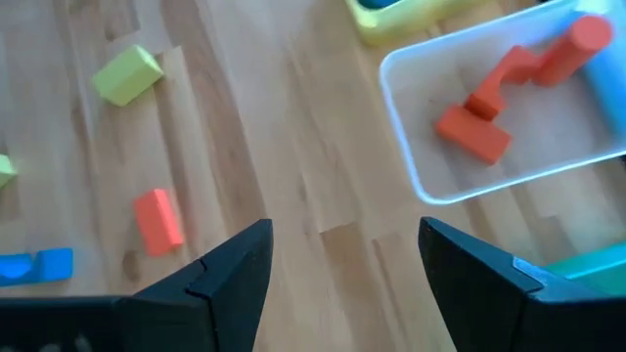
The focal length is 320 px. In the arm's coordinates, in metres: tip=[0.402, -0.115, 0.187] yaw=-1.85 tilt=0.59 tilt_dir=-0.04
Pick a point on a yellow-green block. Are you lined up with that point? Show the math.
Yellow-green block: at (131, 72)
Spot straight below the gripper: (362, 240)
Gap right in the picture ≈ -0.236 m
Gap up in the picture ≈ 0.171 m
Picture right, in the arm's axes = (cos(yaw), sin(yaw)) = (cos(-1.85), sin(-1.85)) = (-0.276, -0.961)
Picture up, in the arm's axes = (-sin(yaw), cos(yaw)) = (0.961, -0.276)
Move = gap right * picture right + gap up * picture up = -0.236 * (-0.276, -0.961) + 0.171 * (0.961, -0.276) = (0.229, 0.180) m
Target = tip + move = (0.402, -0.115) + (0.229, 0.180) = (0.631, 0.065) m
Length of the move = sqrt(0.229^2 + 0.180^2) = 0.291 m
Lined up (within 0.02 m)? 0.291 >= 0.02, so no
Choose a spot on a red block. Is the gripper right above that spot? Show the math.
Red block: at (157, 221)
Spot straight below the gripper: (362, 240)
Gap right in the picture ≈ -0.200 m
Gap up in the picture ≈ 0.018 m
Picture right, in the arm's axes = (cos(yaw), sin(yaw)) = (cos(-1.85), sin(-1.85)) = (-0.276, -0.961)
Picture up, in the arm's axes = (-sin(yaw), cos(yaw)) = (0.961, -0.276)
Move = gap right * picture right + gap up * picture up = -0.200 * (-0.276, -0.961) + 0.018 * (0.961, -0.276) = (0.072, 0.187) m
Target = tip + move = (0.402, -0.115) + (0.072, 0.187) = (0.474, 0.072) m
Length of the move = sqrt(0.072^2 + 0.187^2) = 0.200 m
Lined up (within 0.02 m)? 0.200 >= 0.02, so no
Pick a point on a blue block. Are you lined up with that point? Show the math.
Blue block: at (22, 270)
Spot straight below the gripper: (362, 240)
Gap right in the picture ≈ -0.344 m
Gap up in the picture ≈ -0.032 m
Picture right, in the arm's axes = (cos(yaw), sin(yaw)) = (cos(-1.85), sin(-1.85)) = (-0.276, -0.961)
Picture up, in the arm's axes = (-sin(yaw), cos(yaw)) = (0.961, -0.276)
Move = gap right * picture right + gap up * picture up = -0.344 * (-0.276, -0.961) + (-0.032) * (0.961, -0.276) = (0.064, 0.339) m
Target = tip + move = (0.402, -0.115) + (0.064, 0.339) = (0.466, 0.224) m
Length of the move = sqrt(0.064^2 + 0.339^2) = 0.345 m
Lined up (within 0.02 m)? 0.345 >= 0.02, so no
